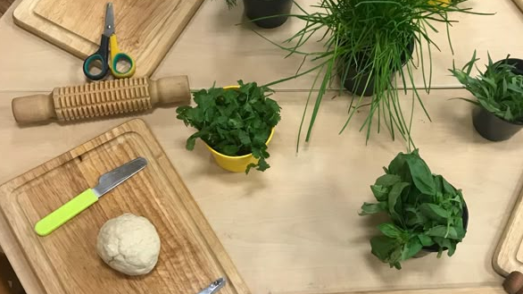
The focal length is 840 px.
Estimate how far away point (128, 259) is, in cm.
97.6
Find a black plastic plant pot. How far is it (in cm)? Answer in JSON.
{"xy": [501, 125], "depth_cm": 108.5}
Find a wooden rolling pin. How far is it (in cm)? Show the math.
Pixel: (102, 99)
Edge pixels: (12, 112), (189, 88)
Apparent size = √((189 - 12)² + (112 - 88)²) = 179 px
Actual size ≈ 22.7 cm
Distance from the camera = focal length · actual size / apparent size = 840 · 22.7 / 179 = 106.5 cm
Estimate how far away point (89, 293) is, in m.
0.998
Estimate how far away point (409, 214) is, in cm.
98.5
